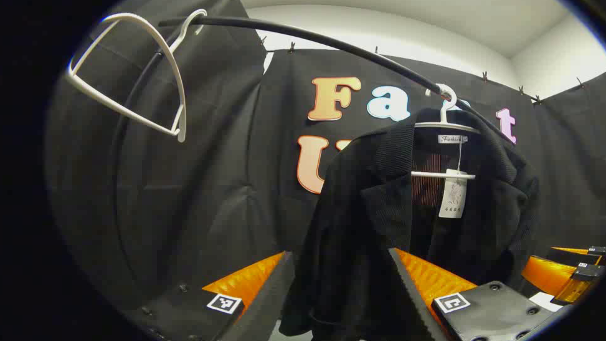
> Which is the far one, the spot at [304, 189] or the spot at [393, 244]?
The spot at [304, 189]
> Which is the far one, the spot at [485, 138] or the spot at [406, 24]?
The spot at [406, 24]
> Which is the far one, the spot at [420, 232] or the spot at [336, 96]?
The spot at [336, 96]
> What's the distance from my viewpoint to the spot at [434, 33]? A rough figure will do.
102 centimeters
